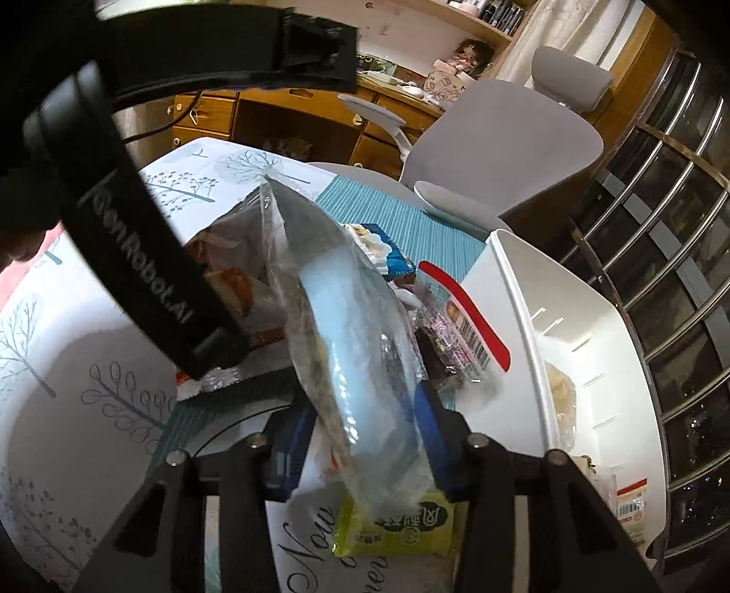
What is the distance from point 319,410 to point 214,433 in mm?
86

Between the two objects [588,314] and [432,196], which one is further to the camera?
[432,196]

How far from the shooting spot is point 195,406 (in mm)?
139

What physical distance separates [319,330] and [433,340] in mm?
98

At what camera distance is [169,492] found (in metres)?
0.05

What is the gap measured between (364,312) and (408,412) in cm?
4.4

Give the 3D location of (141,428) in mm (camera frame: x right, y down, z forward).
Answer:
(-133, 68, 116)

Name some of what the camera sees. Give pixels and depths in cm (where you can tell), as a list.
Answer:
- clear bag [356,328]
- white bin [515,292]: 15.4 cm
- orange pack [232,287]
- grey chair [502,137]: 53.4 cm
- blue pack [393,258]: 24.2 cm
- green pack [397,529]: 12.0 cm

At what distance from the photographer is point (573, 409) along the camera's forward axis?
189 mm

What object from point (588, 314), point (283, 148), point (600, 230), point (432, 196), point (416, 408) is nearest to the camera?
point (416, 408)

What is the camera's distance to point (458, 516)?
0.439 feet

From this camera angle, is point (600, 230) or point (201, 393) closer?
point (201, 393)

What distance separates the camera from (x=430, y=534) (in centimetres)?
12.1

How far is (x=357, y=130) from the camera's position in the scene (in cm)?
85.4

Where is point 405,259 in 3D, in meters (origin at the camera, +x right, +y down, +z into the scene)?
(0.035, -0.048, 0.246)

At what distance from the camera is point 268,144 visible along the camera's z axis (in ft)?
4.07

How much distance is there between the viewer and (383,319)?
11.6 centimetres

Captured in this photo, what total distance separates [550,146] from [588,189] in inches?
9.14
